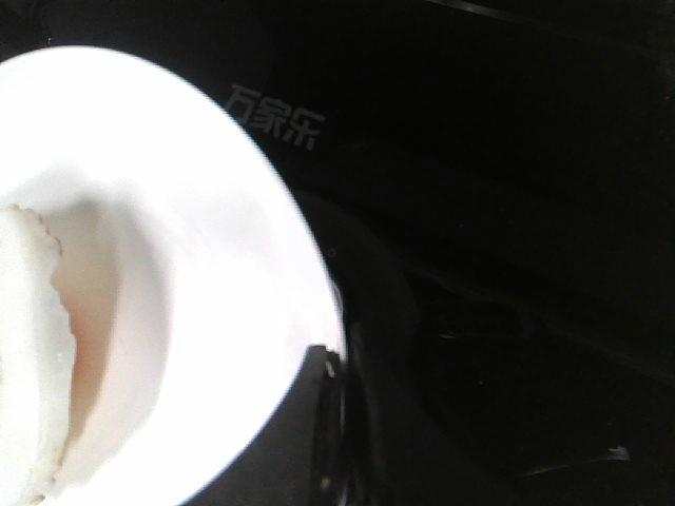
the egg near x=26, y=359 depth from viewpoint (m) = 0.140
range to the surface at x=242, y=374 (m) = 0.139
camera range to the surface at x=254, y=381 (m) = 0.137
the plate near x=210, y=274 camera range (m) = 0.146
